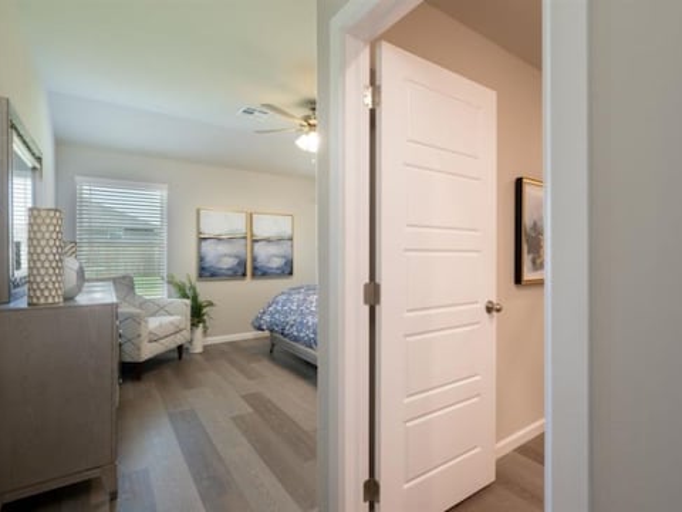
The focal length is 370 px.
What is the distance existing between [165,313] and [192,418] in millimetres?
1778

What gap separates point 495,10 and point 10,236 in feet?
8.61

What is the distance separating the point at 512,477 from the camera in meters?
1.98

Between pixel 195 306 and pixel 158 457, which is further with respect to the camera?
pixel 195 306

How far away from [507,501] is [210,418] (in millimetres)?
2083

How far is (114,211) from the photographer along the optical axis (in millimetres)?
4651

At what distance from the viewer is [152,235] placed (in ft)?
15.9

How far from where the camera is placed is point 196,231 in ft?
16.6

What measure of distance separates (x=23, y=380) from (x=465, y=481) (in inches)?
81.7

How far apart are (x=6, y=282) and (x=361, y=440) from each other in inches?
69.8

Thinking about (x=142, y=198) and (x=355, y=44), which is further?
(x=142, y=198)

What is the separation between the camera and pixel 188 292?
4.83 meters

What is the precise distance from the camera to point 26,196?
2375mm

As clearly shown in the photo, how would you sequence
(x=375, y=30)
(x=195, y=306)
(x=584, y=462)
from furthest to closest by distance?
(x=195, y=306), (x=375, y=30), (x=584, y=462)

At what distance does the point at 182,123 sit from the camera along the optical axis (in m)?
4.08

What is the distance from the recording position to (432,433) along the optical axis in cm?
165

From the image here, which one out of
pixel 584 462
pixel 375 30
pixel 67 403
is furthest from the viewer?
pixel 67 403

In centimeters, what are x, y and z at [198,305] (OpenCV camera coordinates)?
(-174, 61, 474)

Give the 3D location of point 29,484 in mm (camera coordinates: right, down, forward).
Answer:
(-1365, 1008, 1753)

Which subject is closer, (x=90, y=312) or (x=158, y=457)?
(x=90, y=312)

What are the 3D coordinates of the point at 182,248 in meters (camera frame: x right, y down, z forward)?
(-2.04, -0.10, 5.00)

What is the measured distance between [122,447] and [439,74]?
2863 millimetres

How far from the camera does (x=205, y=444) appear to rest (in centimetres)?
246
